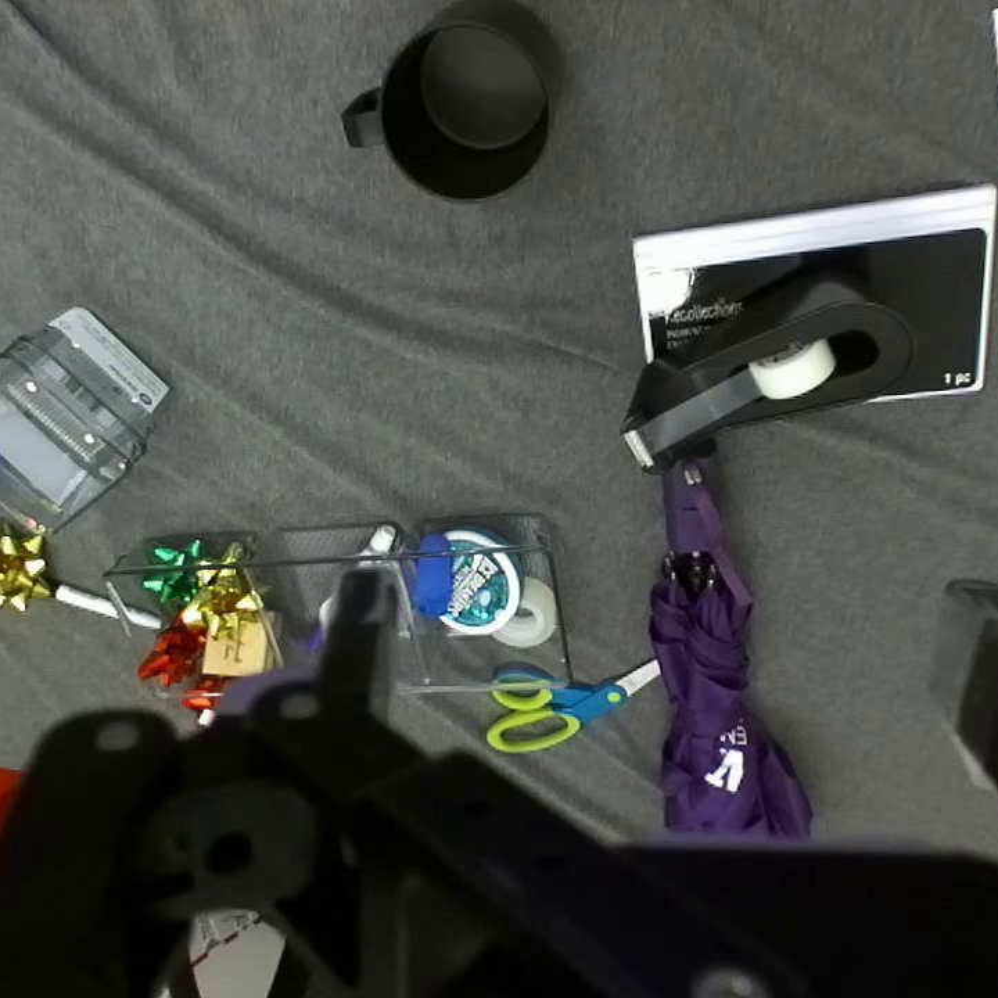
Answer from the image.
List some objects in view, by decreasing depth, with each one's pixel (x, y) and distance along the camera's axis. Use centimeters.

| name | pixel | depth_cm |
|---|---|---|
| blue and green scissors | [538, 718] | 84.6 |
| purple folded umbrella | [722, 772] | 80.2 |
| clear plastic organizer tray | [477, 598] | 73.8 |
| black photo album package | [928, 258] | 57.8 |
| black mug | [463, 110] | 56.2 |
| black tape dispenser | [810, 341] | 54.8 |

